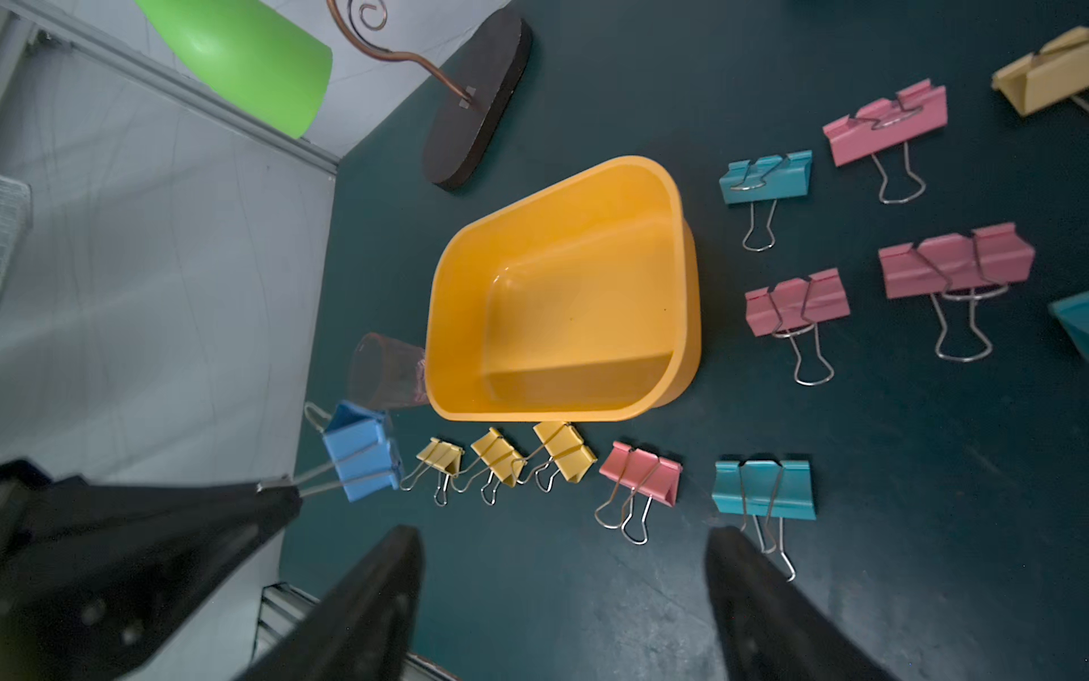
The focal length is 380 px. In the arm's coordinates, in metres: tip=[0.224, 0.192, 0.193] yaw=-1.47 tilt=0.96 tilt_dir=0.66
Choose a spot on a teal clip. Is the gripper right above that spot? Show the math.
Teal clip: at (764, 490)
Spot straight below the gripper: (734, 501)
Offset right in the picture ≈ 0.017 m
Offset up in the picture ≈ 0.006 m
Picture right, in the arm's axes = (cos(yaw), sin(yaw)) = (cos(-1.47), sin(-1.47)) = (0.101, -0.995)
Picture up, in the arm's axes = (-sin(yaw), cos(yaw)) = (0.995, 0.101)
Move = offset right × picture right + offset up × picture up = 0.017 × (0.101, -0.995) + 0.006 × (0.995, 0.101) = (0.008, -0.016) m
Target = tip + move = (0.224, 0.192) + (0.008, -0.016) = (0.232, 0.176) m
Distance to move = √(0.008² + (-0.016)²) = 0.018 m
Lined up (within 0.02 m)? 0.018 < 0.02, so yes
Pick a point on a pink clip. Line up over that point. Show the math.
Pink clip: at (643, 472)
Spot straight below the gripper: (734, 501)
Offset right in the picture ≈ -0.058 m
Offset up in the picture ≈ 0.014 m
Picture right, in the arm's axes = (cos(yaw), sin(yaw)) = (cos(-1.47), sin(-1.47)) = (0.101, -0.995)
Picture up, in the arm's axes = (-sin(yaw), cos(yaw)) = (0.995, 0.101)
Move = offset right × picture right + offset up × picture up = -0.058 × (0.101, -0.995) + 0.014 × (0.995, 0.101) = (0.008, 0.059) m
Target = tip + move = (0.224, 0.192) + (0.008, 0.059) = (0.232, 0.251) m
Distance to move = √(0.008² + 0.059²) = 0.060 m
Lined up to begin with (within 0.02 m)? 0.060 ≥ 0.02, so no
